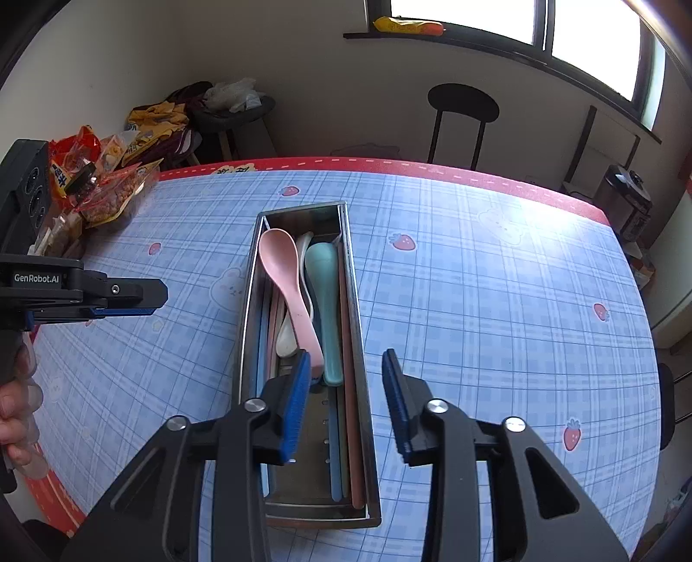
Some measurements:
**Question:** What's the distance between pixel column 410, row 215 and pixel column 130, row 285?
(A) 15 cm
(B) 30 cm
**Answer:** B

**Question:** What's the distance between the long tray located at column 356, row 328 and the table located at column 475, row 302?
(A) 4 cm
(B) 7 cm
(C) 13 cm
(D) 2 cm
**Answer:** C

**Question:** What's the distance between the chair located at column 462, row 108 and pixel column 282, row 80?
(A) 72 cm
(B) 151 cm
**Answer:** A

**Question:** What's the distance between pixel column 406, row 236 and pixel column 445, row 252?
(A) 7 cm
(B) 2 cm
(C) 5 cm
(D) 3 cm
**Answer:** C

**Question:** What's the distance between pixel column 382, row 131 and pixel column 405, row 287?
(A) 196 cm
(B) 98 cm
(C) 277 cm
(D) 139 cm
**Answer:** B

